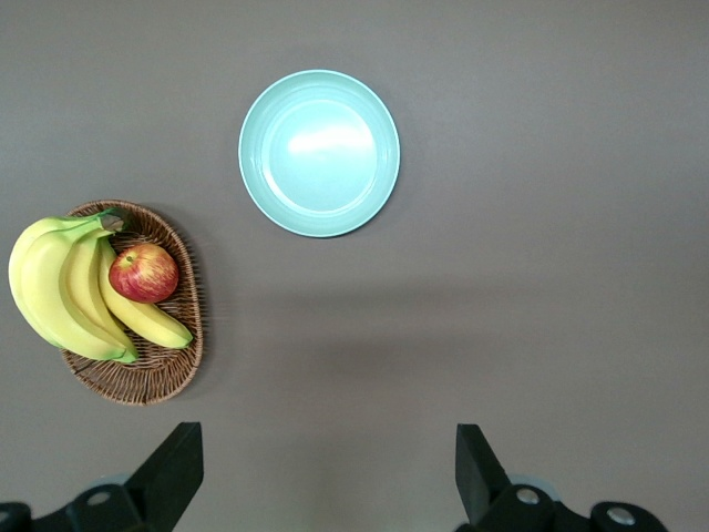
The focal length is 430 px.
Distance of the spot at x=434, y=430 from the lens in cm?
60.1 centimetres
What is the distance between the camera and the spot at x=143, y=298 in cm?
53.2 centimetres
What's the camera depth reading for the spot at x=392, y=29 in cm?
51.5 centimetres
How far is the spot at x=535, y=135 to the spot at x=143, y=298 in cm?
52.5 centimetres
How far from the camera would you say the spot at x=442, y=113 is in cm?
52.7 centimetres
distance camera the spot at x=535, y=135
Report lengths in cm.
52.5 centimetres
